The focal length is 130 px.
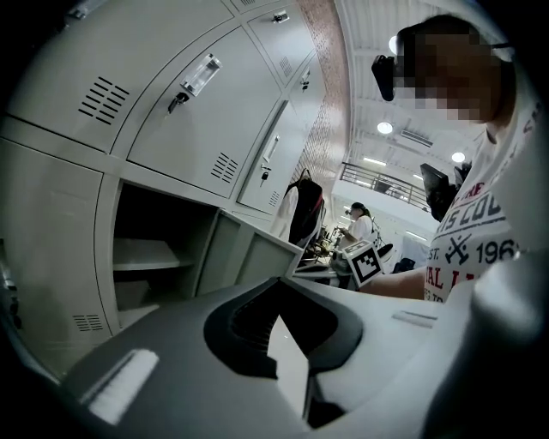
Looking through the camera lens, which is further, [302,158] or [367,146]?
[367,146]

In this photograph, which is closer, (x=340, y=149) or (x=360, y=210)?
(x=360, y=210)

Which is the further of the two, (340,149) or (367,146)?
(367,146)

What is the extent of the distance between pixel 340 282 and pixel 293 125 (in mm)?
588

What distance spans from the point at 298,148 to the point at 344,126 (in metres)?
4.095

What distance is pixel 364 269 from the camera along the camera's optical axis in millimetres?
203

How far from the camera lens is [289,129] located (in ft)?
1.519

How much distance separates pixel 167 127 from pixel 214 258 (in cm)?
34.3

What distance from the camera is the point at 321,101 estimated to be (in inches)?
24.15

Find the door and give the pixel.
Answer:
[258, 258]

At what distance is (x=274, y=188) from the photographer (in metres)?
0.533

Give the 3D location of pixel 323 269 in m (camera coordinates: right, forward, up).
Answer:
(0.109, 0.266, -0.114)

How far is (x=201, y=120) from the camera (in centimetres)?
21.0

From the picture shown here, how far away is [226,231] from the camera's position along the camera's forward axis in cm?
34.5

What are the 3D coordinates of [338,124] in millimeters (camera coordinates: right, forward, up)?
(1560, 2570, 2302)

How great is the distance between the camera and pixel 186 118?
0.185 m

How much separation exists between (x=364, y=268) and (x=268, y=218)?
443 mm

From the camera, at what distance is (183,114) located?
176mm
